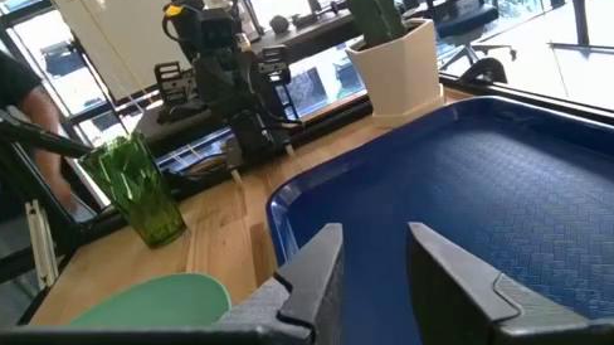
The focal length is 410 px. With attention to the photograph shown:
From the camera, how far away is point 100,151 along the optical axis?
0.56 meters

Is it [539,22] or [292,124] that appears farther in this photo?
[539,22]

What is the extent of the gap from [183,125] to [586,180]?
37.09 inches

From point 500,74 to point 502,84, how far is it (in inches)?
2.55

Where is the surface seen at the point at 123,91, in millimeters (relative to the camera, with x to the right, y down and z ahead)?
(-1376, -614, 3180)

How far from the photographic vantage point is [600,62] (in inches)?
103.69

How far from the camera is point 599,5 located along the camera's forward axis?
3623 mm

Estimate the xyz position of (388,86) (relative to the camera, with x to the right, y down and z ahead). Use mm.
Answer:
(128, -135, 631)

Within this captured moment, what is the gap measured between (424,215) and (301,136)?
400mm

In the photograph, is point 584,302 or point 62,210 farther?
point 62,210

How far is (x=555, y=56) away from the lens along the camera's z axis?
3.04 meters

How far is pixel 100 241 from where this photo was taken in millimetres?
755

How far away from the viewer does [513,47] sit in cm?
339.2

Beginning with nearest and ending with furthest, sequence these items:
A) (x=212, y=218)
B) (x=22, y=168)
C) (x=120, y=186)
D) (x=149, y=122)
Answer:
(x=120, y=186) → (x=212, y=218) → (x=22, y=168) → (x=149, y=122)

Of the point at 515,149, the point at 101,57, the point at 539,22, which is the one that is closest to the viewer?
the point at 515,149

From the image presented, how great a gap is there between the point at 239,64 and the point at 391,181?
0.26 metres

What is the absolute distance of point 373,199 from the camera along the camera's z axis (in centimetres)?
49.0

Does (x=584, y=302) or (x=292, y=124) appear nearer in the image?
(x=584, y=302)

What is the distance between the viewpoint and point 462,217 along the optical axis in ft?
1.28

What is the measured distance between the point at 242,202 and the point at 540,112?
43.7 centimetres

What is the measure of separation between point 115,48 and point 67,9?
0.38m

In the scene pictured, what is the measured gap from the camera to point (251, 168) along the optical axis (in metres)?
0.77

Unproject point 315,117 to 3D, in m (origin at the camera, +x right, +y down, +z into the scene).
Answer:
(0.018, -0.111, 0.831)
